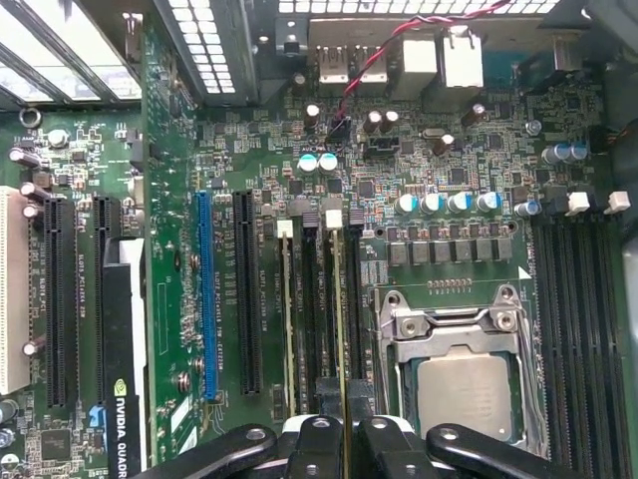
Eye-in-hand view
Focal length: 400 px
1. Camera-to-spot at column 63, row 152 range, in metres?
0.180 m.
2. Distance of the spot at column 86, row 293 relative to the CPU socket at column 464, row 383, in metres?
0.176 m.
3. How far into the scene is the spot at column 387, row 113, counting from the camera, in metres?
0.180 m.
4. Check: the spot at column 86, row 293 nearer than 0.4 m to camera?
Yes.
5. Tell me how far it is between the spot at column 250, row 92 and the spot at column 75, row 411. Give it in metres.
0.162 m.
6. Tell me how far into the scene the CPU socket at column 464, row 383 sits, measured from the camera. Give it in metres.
0.180 m.
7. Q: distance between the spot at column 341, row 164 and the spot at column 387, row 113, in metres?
0.031 m.
